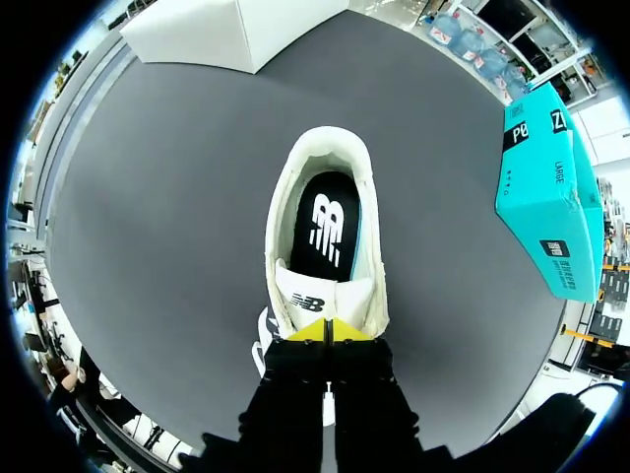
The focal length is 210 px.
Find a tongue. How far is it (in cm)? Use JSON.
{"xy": [311, 298], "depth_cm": 11.4}
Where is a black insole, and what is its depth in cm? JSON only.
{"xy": [329, 202], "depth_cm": 15.2}
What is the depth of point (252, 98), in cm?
20.8
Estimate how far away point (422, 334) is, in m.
0.23
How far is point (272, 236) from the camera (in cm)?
13.0
